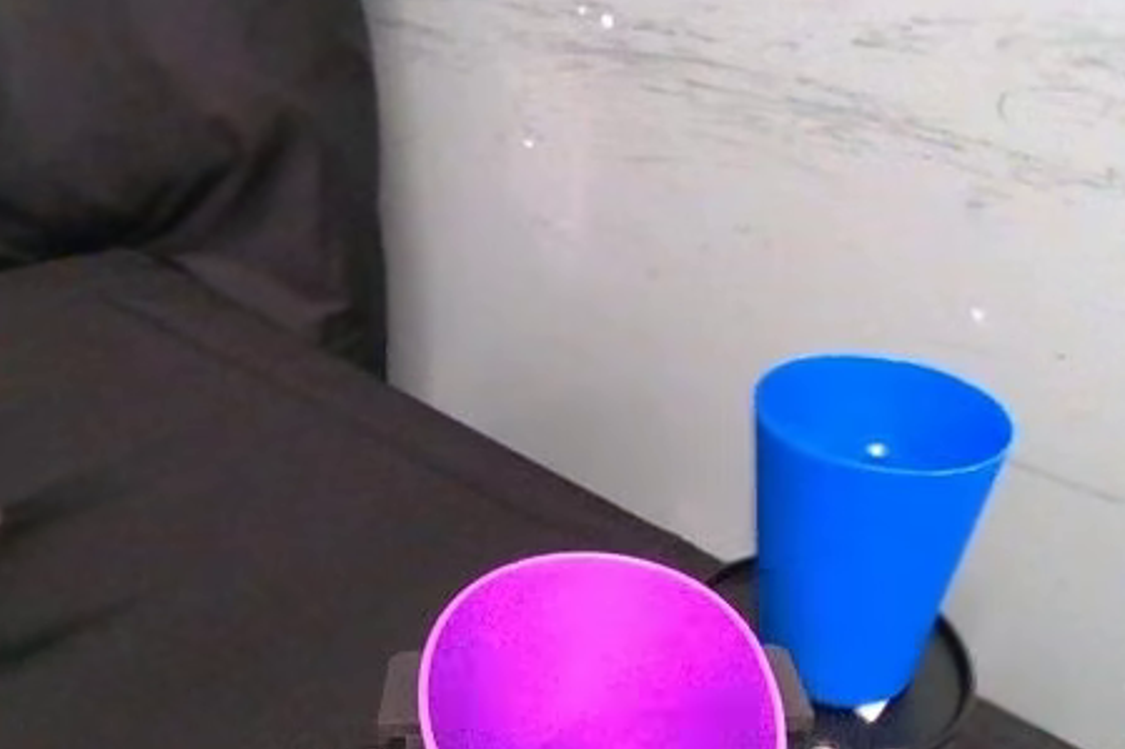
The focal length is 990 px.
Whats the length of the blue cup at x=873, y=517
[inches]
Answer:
about 3.7 inches
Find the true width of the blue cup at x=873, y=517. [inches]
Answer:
about 2.0 inches
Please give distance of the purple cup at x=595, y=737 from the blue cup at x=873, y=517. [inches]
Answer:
about 3.7 inches
